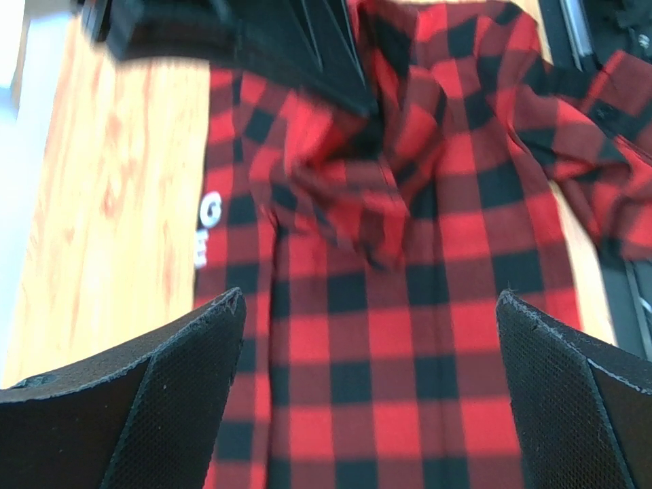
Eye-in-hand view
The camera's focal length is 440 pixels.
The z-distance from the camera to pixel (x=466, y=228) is 38.7 cm.
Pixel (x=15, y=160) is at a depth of 67.6 cm.
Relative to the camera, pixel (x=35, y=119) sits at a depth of 71.3 cm.
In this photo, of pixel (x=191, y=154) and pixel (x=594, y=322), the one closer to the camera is pixel (x=594, y=322).
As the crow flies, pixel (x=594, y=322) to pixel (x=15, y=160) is 76.3 cm.
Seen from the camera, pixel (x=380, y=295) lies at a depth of 40.5 cm.
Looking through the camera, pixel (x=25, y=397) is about 6.6 cm away.
